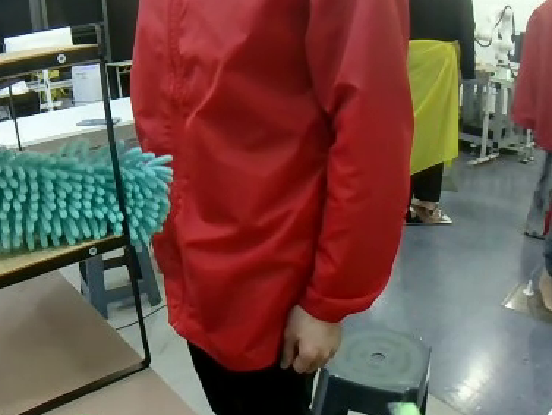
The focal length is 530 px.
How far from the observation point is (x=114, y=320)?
2.196 metres

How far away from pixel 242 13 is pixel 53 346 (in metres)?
0.447

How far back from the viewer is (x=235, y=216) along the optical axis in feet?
2.073

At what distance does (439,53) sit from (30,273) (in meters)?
2.503

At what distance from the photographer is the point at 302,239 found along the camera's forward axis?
2.076 ft

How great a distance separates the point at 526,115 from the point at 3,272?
6.784 feet

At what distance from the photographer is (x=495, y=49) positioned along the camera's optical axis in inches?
178.76

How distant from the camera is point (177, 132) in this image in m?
0.681

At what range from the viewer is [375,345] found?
51.48 inches

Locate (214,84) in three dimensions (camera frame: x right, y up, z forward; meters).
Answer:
(-0.066, 0.137, 0.572)

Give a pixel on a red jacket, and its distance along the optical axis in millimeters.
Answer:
(284,126), 591 millimeters

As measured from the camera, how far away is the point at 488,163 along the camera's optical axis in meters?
4.284

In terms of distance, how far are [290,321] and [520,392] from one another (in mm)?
1397

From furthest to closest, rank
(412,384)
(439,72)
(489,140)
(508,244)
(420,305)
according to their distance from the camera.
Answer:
(489,140)
(508,244)
(439,72)
(420,305)
(412,384)

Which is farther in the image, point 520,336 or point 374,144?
point 520,336

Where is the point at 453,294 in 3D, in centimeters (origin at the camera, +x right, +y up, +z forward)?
(81.8, -37.8, 230.9)

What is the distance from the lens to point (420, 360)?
49.01 inches

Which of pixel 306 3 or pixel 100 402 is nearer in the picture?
pixel 100 402
